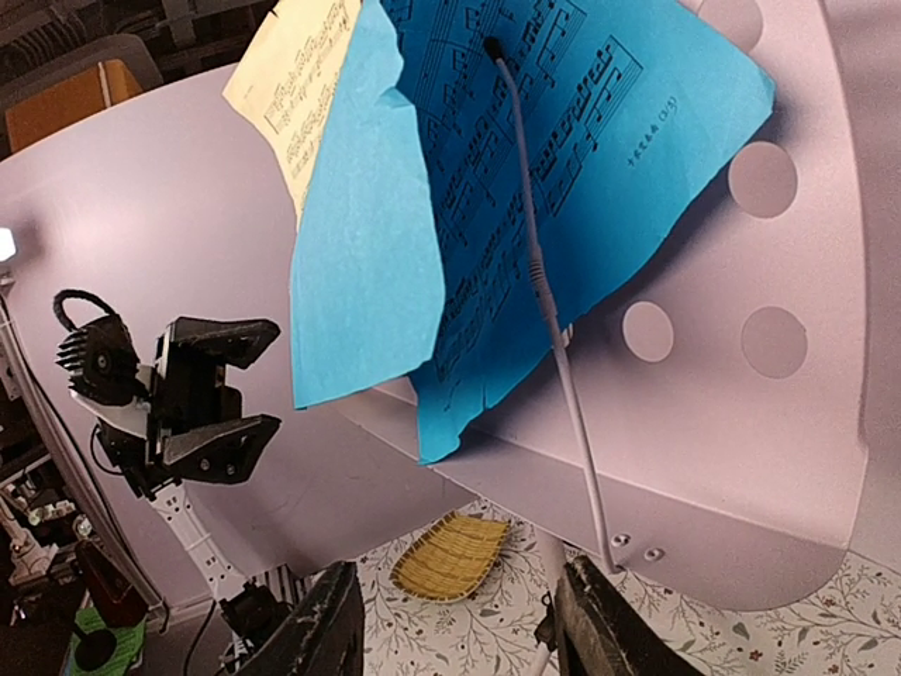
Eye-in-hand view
To bring the fingertips to the blue sheet @ 642,102, the gripper must move 4.8 cm to the right, 9.6 cm up and 6.1 cm forward.
